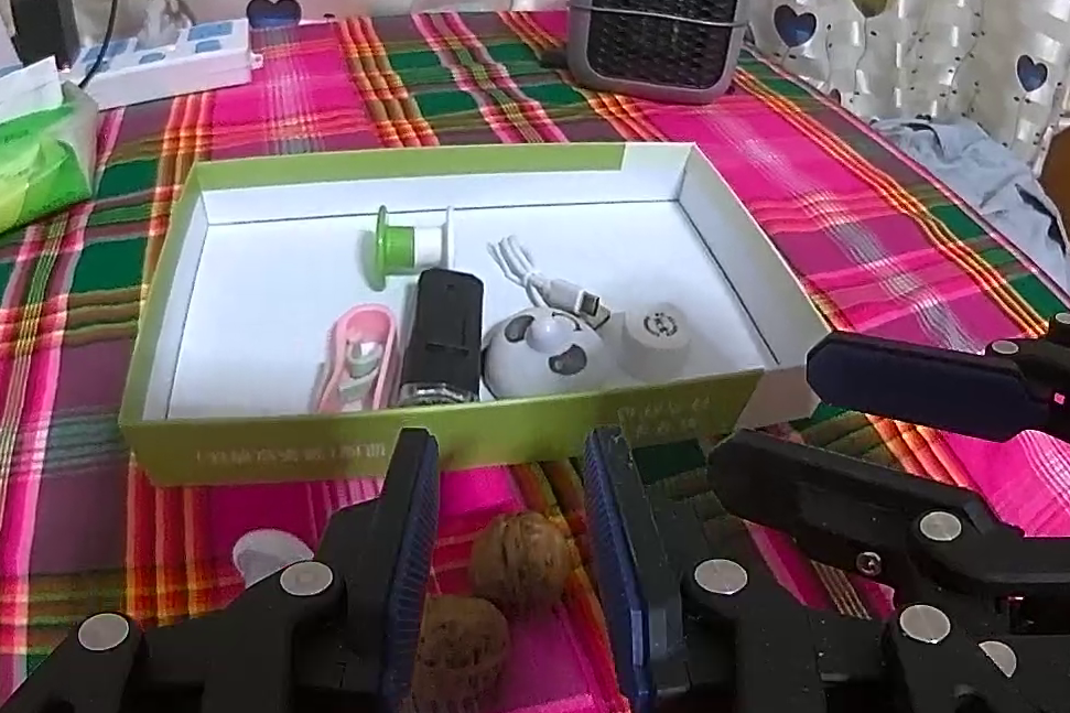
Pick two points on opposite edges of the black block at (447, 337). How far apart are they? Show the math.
True span ≈ 2.5 cm
Edges: (408, 337), (482, 337)
Span in pixels = 482 − 408 = 74 px
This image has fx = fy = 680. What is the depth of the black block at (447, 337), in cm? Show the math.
Depth = focal length × true span / span in pixels = 680 × 2.5 / 74 = 23.0 cm
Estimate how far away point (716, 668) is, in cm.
6.5
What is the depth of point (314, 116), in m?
0.40
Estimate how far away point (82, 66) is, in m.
0.39
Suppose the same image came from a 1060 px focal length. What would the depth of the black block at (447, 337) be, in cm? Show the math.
Depth = focal length × true span / span in pixels = 1060 × 2.5 / 74 = 35.8 cm
